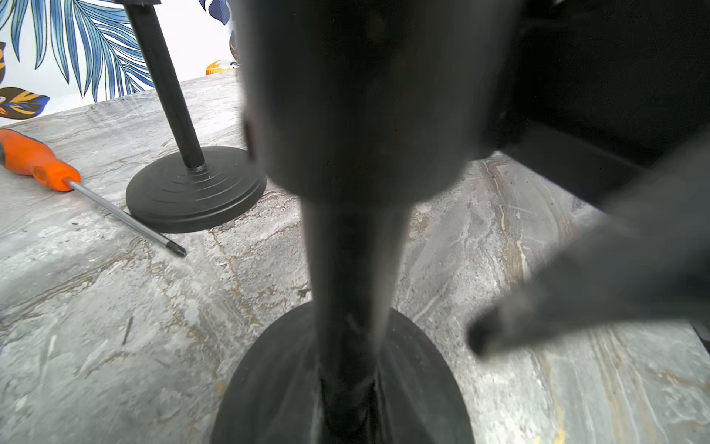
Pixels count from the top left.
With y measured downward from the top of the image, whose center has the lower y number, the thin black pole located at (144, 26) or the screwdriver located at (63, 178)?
The thin black pole.
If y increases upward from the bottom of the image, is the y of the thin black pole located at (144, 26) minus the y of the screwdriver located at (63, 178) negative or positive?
Positive.
